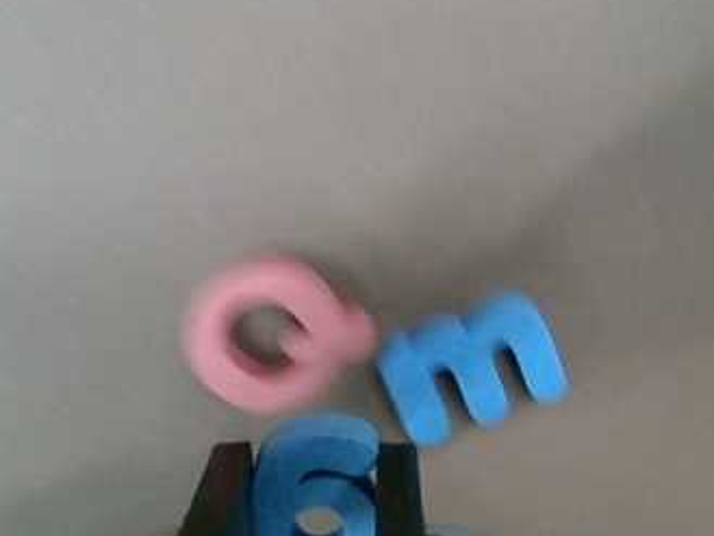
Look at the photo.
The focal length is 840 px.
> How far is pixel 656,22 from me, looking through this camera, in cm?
16.6 centimeters
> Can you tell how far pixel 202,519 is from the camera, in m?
0.135 meters
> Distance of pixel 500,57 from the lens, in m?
0.169 meters
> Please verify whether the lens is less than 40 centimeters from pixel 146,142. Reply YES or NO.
YES
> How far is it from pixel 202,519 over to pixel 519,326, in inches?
3.1 inches
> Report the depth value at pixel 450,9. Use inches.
6.5 inches
